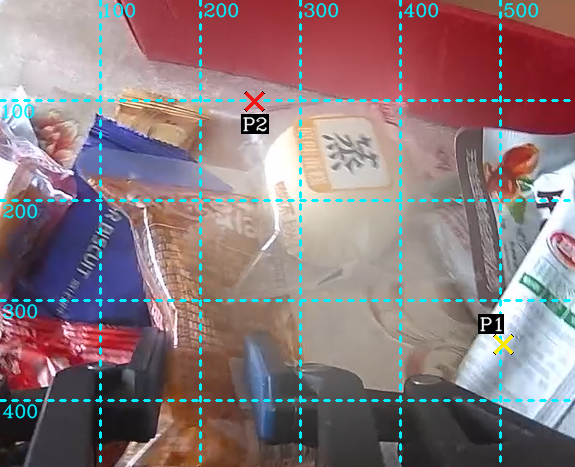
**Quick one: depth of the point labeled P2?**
10.2 inches

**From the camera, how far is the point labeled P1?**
6.2 inches

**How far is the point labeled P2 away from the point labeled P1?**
6.7 inches

